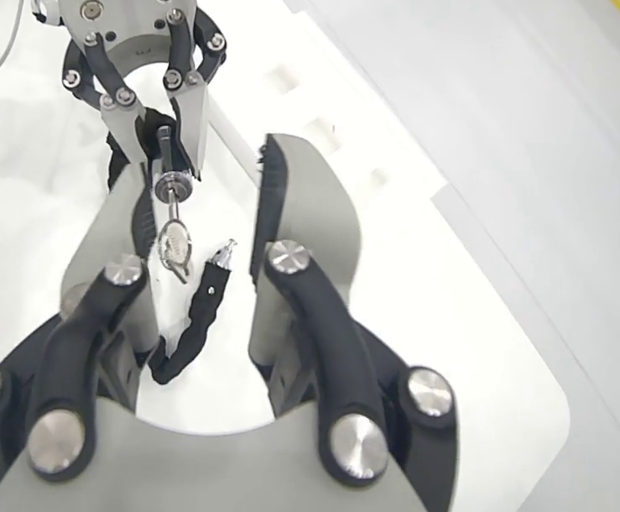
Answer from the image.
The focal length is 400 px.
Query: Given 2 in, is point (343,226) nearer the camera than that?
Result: Nope
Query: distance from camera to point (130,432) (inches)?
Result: Depth: 2.5 in.
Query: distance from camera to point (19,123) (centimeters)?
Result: 36.9 cm or so.
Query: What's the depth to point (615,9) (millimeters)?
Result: The camera is 2204 mm from point (615,9).
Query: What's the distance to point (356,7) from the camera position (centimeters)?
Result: Somewhere near 143.4 cm.
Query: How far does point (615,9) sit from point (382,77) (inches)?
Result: Looks like 70.0 in.
